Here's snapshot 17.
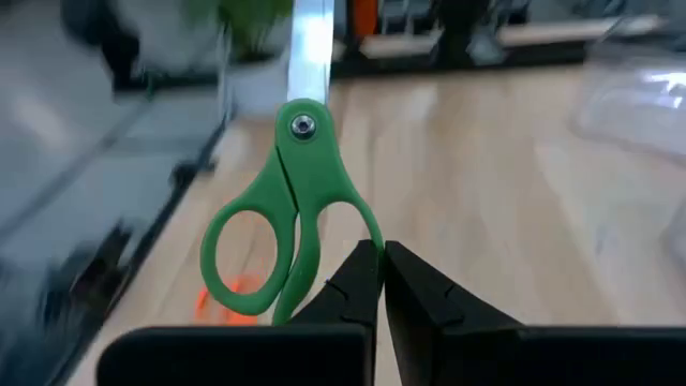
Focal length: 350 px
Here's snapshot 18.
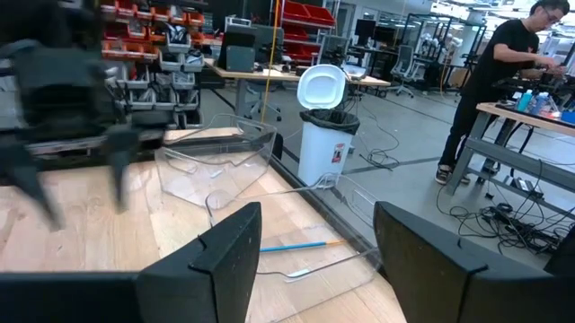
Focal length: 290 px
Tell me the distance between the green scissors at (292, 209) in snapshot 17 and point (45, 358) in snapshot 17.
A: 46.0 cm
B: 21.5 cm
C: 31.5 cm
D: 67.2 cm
C

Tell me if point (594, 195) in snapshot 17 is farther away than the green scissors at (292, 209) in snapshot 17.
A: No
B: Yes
B

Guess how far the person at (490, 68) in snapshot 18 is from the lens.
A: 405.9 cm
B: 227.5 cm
B

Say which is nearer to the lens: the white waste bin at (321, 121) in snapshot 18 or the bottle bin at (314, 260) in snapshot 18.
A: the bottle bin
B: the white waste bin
A

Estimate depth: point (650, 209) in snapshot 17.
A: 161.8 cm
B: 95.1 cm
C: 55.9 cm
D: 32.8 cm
D

